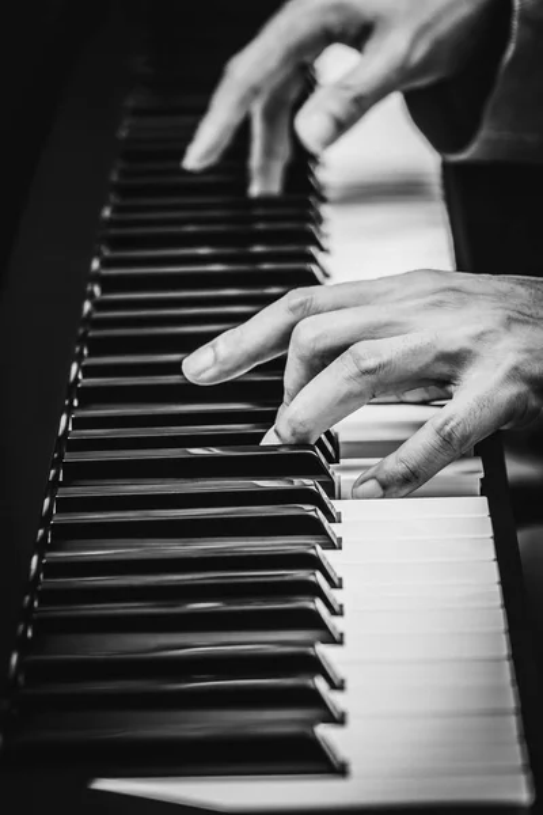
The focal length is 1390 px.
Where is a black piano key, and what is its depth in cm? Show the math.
Position in the image: (175, 743)
Endpoints: (12, 740), (341, 762)
Apparent size = √((341 − 12)² + (762 − 740)²) = 330 px
True size ≈ 9.5 cm
Distance from the camera = focal length × true size / apparent size = 1390 × 9.5 / 330 = 40.0 cm
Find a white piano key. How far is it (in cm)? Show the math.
Position in the image: (327, 793)
Endpoints: (91, 785), (531, 789)
Apparent size = √((531 − 91)² + (789 − 785)²) = 440 px
True size ≈ 12.3 cm
Distance from the camera = focal length × true size / apparent size = 1390 × 12.3 / 440 = 38.9 cm
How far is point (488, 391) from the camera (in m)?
0.47
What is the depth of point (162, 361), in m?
0.52
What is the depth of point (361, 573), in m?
0.44
